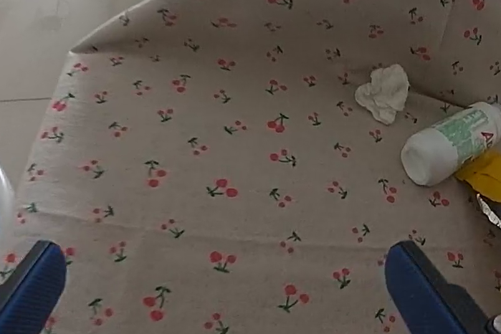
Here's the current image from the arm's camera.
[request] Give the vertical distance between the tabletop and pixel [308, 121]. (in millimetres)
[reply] 0 millimetres
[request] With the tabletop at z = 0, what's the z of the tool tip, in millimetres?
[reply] 70 millimetres
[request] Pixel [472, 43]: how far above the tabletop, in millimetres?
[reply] 71 millimetres
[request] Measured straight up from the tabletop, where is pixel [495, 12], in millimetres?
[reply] 100 millimetres
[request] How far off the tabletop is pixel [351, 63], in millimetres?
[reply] 20 millimetres
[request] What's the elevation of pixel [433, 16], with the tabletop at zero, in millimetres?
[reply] 82 millimetres
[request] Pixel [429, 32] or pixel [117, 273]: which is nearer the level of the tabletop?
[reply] pixel [117, 273]
